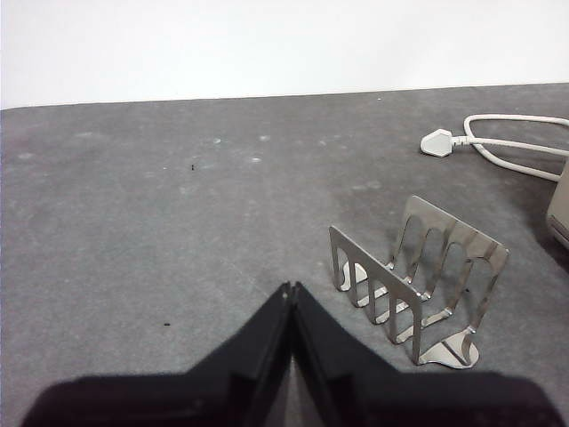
How far is the spot at pixel (122, 349) from where the picture was taken (inches)? Reply in plain English.
Roughly 10.2 in.

I'm wondering how far the rack at (418, 277) is from the spot at pixel (307, 402). Use inches. Reply in plain English.
Close to 9.4 in.

How far apart are the white plug at (437, 141) and the spot at pixel (130, 120) in real space, point to point (inches)? Reply in plain English.
roughly 17.4 in

What distance is the rack at (418, 277) from the camera at (inches)? Reply in plain English.
It's roughly 12.5 in from the lens.

Range to the spot at pixel (442, 181) (inches)? Reply in plain English.
The spot at pixel (442, 181) sits about 17.8 in away.

By how much does the camera's distance to the spot at pixel (130, 120) exceed its distance to the white plug at (437, 141) (inches)? Reply in plain English.
Close to 4.3 in.

If I drew a straight line from the spot at pixel (252, 265) to the spot at pixel (149, 26), how long would it be (inches)? Reply in plain English.
Somewhere around 19.6 in.

I'm trying to figure out how much farther back the spot at pixel (252, 265) is than the spot at pixel (307, 402). Any idea (inches)? Reply in plain English.
9.0 in, approximately.

